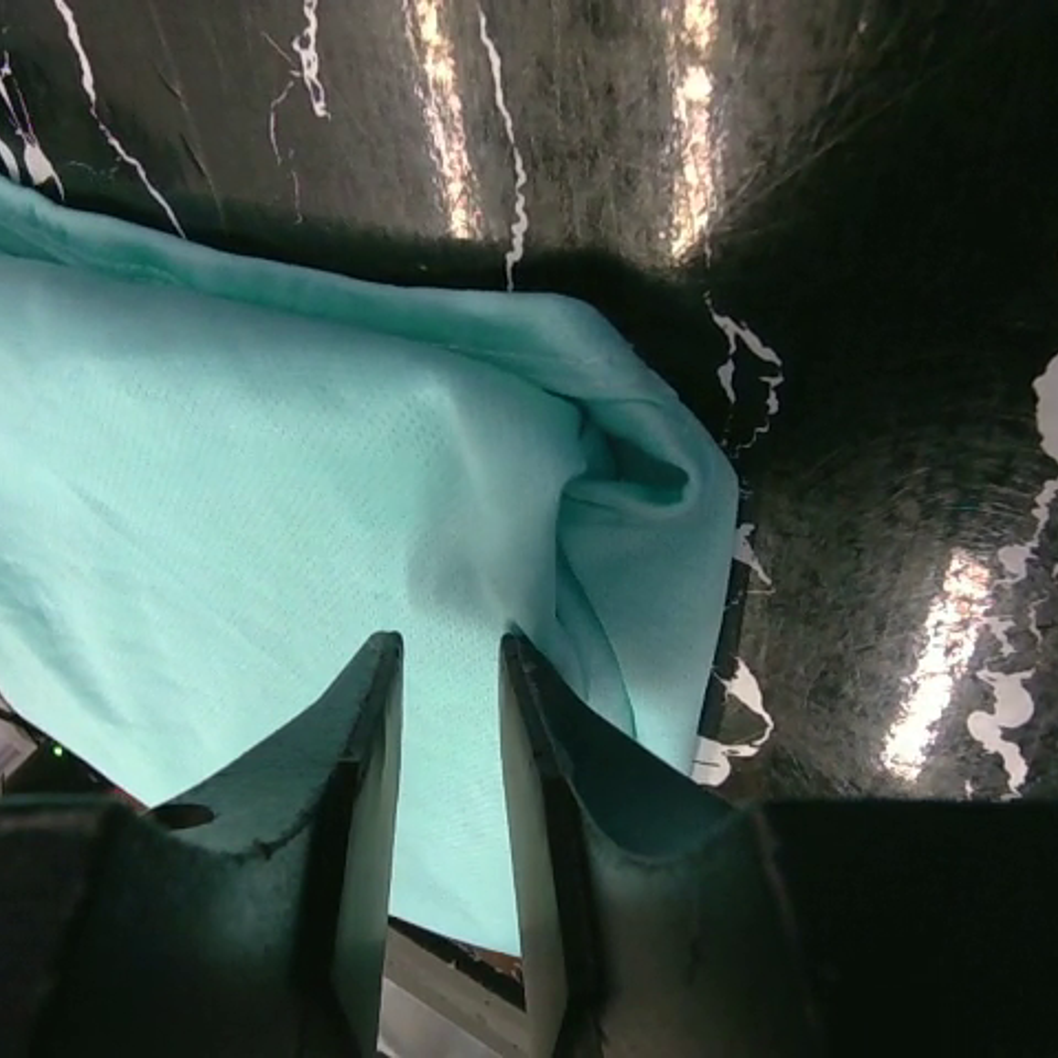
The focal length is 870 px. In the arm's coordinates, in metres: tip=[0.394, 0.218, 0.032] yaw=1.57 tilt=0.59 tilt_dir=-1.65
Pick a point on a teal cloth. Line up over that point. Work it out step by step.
Teal cloth: at (181, 463)
Spot straight below the gripper: (459, 636)
Error right in the picture ≈ -0.059 m
Error up in the picture ≈ 0.015 m
Picture right, in the arm's axes = (cos(yaw), sin(yaw)) = (cos(1.57), sin(1.57)) = (0.001, 1.000)
Picture up, in the arm's axes = (-sin(yaw), cos(yaw)) = (-1.000, 0.001)
Move = error right × picture right + error up × picture up = -0.059 × (0.001, 1.000) + 0.015 × (-1.000, 0.001) = (-0.015, -0.059) m
Target = tip + move = (0.394, 0.218) + (-0.015, -0.059) = (0.379, 0.159) m
Distance to move = √((-0.015)² + (-0.059)²) = 0.061 m
Lined up before moving (within 0.02 m)? 0.061 ≥ 0.02, so no
